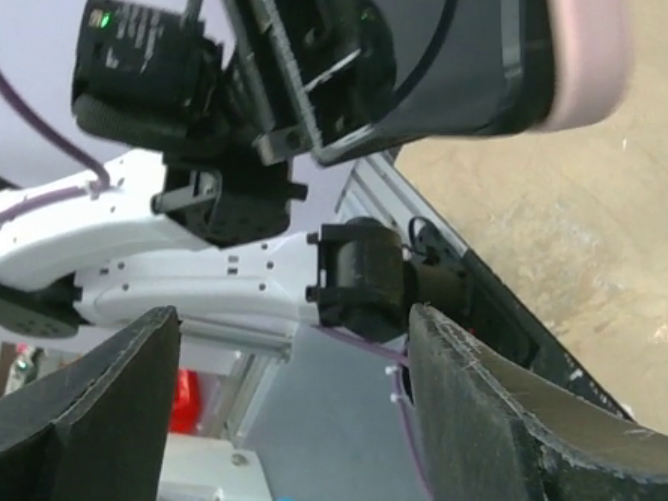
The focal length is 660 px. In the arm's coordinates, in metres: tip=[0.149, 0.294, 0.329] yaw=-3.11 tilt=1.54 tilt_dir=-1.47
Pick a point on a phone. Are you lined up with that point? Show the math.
Phone: pixel (428, 5)
Spot straight below the gripper: right of the picture
Gap right in the picture: about 0.064 m, after correcting for the viewing angle (in raw pixels, the point is left of the landing spot)
Gap up in the picture: about 0.051 m
Picture right, in the arm's axes = (cos(yaw), sin(yaw)) = (cos(-3.11), sin(-3.11)) = (-1.000, -0.032)
Picture up, in the arm's axes = (-sin(yaw), cos(yaw)) = (0.032, -1.000)
Move = gap right * picture right + gap up * picture up = 0.064 * (-1.000, -0.032) + 0.051 * (0.032, -1.000) = (-0.062, -0.053) m
Goal = tip + move = (0.149, 0.294) + (-0.062, -0.053) = (0.087, 0.241) m
Distance to move = sqrt((-0.062)^2 + (-0.053)^2) = 0.082 m
Lined up (within 0.02 m)? 0.082 >= 0.02, so no
